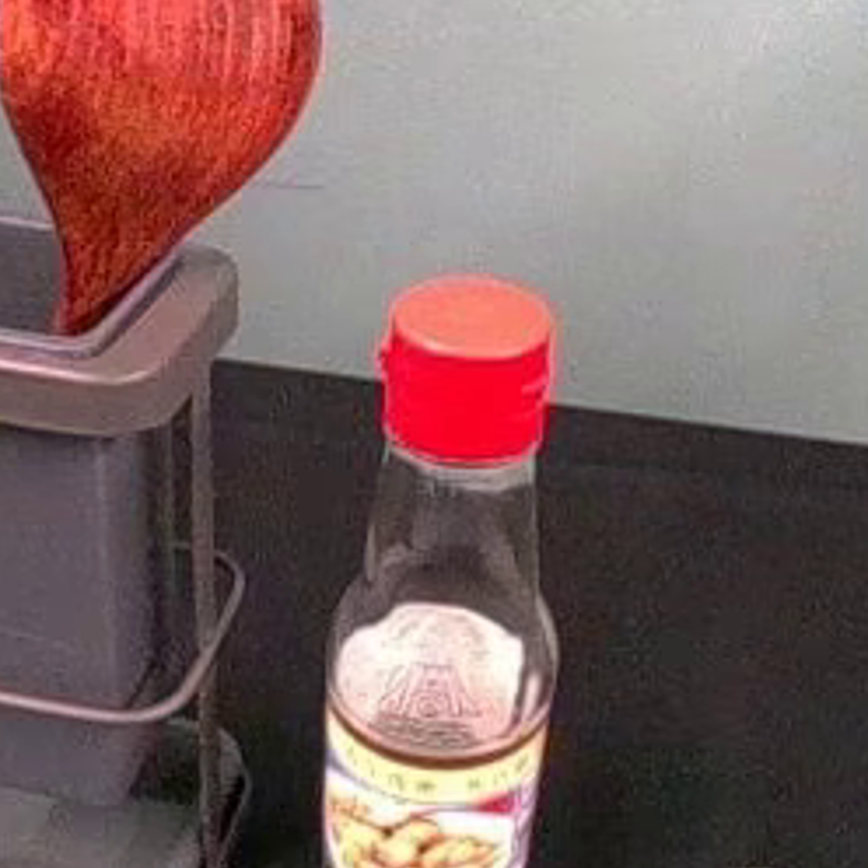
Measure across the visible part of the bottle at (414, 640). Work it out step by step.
Actual span ≈ 4.3 cm
Edges: (330, 636), (554, 647)
Apparent span = √((554 - 330)² + (647 - 636)²) = 224 px
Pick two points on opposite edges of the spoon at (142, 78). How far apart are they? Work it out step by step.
Actual span ≈ 5.9 cm
Edges: (4, 111), (321, 37)
Apparent span = √((321 - 4)² + (111 - 37)²) = 326 px
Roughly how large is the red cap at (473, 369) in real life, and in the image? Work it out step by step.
Actual span ≈ 2.8 cm
Edges: (383, 369), (547, 369)
Apparent span = 547 - 383 = 164 px
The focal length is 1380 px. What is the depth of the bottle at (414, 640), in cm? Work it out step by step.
Depth = focal length · actual span / apparent span = 1380 · 4.3 / 224 = 26.5 cm
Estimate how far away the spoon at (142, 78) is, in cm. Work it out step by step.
Depth = focal length · actual span / apparent span = 1380 · 5.9 / 326 = 25.0 cm
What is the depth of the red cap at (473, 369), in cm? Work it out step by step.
Depth = focal length · actual span / apparent span = 1380 · 2.8 / 164 = 23.6 cm
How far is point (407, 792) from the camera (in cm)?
27.0
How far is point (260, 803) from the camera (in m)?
0.36
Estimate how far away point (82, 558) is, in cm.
26.7
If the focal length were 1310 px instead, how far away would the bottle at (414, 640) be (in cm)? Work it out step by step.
Depth = focal length · actual span / apparent span = 1310 · 4.3 / 224 = 25.1 cm
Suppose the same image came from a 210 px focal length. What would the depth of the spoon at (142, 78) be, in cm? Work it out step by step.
Depth = focal length · actual span / apparent span = 210 · 5.9 / 326 = 3.8 cm
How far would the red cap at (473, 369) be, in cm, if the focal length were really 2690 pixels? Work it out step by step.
Depth = focal length · actual span / apparent span = 2690 · 2.8 / 164 = 45.9 cm
